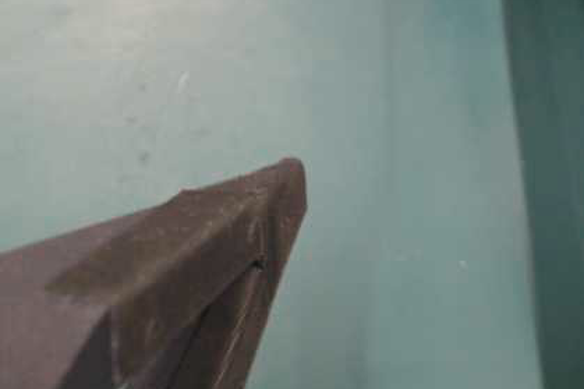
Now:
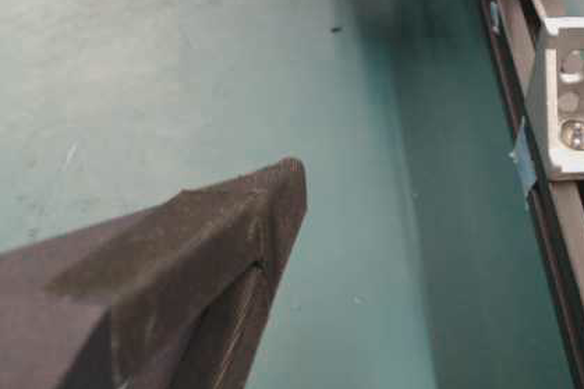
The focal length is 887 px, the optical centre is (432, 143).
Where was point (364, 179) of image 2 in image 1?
[473, 141]
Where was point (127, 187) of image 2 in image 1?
[237, 122]
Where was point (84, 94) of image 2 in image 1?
[196, 23]
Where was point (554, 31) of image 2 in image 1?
out of view
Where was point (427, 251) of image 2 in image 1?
[534, 222]
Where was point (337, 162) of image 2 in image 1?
[446, 121]
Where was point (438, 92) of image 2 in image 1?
[548, 62]
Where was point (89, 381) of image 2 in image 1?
on the gripper
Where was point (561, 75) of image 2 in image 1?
out of view
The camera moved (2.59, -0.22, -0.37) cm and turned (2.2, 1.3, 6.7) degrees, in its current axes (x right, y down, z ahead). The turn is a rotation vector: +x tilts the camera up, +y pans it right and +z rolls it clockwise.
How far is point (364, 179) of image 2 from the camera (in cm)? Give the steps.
In image 1: (473, 141)
Lens distortion: small
Without the rotation = (473, 141) rotated by (-2.2, -1.3, -6.7) degrees = (454, 171)
Parallax in x = 454 - 364 = 90 px
Pixels from centre = 454 - 432 = 22 px
Depth = (focal length × move right - pixels from centre × move ahead) / parallax = (887 × 2.59 - 22 × (-0.37)) / 90 = (2297.33 - (-8.14)) / 90 = 2305.47 / 90 = 25.6 cm
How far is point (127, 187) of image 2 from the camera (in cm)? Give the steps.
In image 1: (237, 122)
Lens distortion: small
Without the rotation = (237, 122) rotated by (-2.2, -1.3, -6.7) degrees = (217, 180)
Parallax in x = 217 - 127 = 90 px
Pixels from centre = 217 - 432 = -215 px
Depth = (focal length × move right - pixels from centre × move ahead) / parallax = (887 × 2.59 - (-215) × (-0.37)) / 90 = (2297.33 - 79.55) / 90 = 2217.78 / 90 = 24.6 cm
